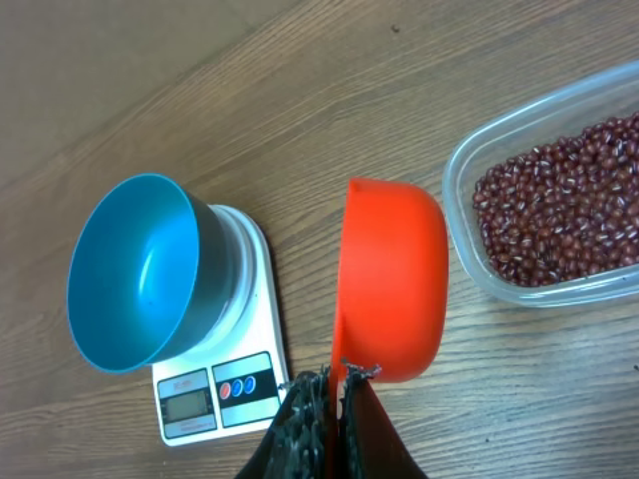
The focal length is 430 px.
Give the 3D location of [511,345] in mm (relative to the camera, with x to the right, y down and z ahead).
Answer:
(134, 74, 294)

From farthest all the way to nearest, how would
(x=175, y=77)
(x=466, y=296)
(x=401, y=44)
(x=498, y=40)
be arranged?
1. (x=175, y=77)
2. (x=401, y=44)
3. (x=498, y=40)
4. (x=466, y=296)

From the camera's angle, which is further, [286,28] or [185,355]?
[286,28]

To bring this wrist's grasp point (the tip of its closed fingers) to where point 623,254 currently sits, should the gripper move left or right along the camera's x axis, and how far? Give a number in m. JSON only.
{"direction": "right", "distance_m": 0.165}

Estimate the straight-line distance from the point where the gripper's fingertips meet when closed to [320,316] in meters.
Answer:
0.286

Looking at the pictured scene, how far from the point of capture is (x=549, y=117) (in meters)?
0.254

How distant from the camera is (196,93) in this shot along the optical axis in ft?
1.772

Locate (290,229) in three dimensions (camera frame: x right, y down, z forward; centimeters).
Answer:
(-2.7, -1.0, 41.7)

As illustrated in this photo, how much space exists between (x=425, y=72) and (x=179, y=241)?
281 mm

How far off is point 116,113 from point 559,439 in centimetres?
63.9

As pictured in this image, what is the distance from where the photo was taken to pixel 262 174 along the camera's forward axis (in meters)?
0.452

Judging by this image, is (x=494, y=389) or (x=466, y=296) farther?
(x=466, y=296)

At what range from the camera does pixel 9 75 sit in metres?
0.539

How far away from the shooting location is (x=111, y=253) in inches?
16.92

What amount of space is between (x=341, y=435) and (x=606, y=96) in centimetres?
26.1

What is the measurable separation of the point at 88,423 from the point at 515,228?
50.6 cm

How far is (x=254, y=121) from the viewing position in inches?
18.73

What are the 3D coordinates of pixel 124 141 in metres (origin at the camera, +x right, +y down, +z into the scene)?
(-0.264, -0.133, 0.598)

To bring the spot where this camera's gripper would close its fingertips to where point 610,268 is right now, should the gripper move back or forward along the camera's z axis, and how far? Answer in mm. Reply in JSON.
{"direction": "forward", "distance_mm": 137}

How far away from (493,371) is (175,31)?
1.605ft

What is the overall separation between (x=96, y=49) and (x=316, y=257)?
37.5 centimetres

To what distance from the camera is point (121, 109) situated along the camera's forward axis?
611 millimetres

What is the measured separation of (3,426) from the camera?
59.4cm

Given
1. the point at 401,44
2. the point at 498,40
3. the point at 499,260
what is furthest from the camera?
the point at 401,44

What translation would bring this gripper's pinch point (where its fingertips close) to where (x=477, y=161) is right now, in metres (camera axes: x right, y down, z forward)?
(0.098, -0.085, 0.180)

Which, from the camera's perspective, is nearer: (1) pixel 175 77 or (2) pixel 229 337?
(2) pixel 229 337

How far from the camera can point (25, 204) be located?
0.702 metres
